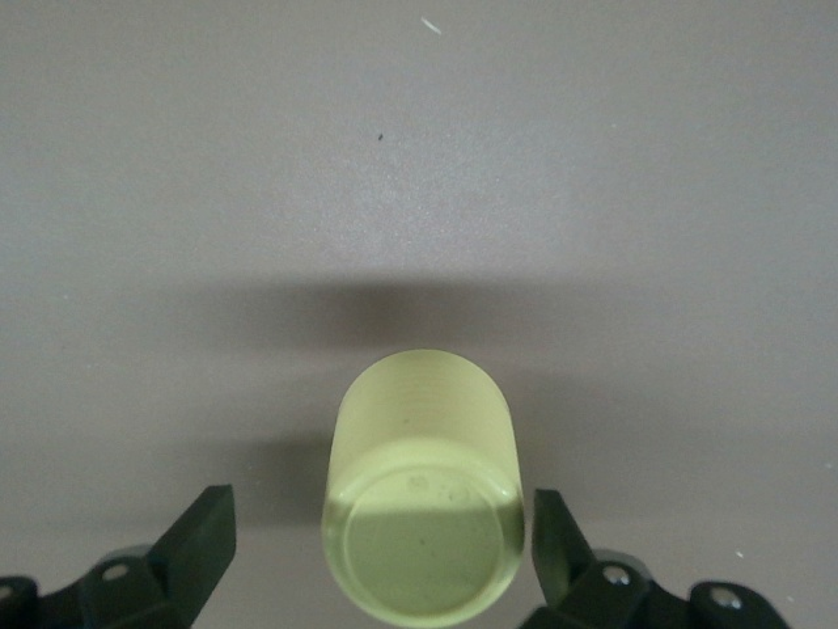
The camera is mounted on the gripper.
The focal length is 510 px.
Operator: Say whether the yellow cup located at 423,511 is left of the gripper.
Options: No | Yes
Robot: No
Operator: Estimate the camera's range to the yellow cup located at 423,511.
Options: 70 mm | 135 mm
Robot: 135 mm
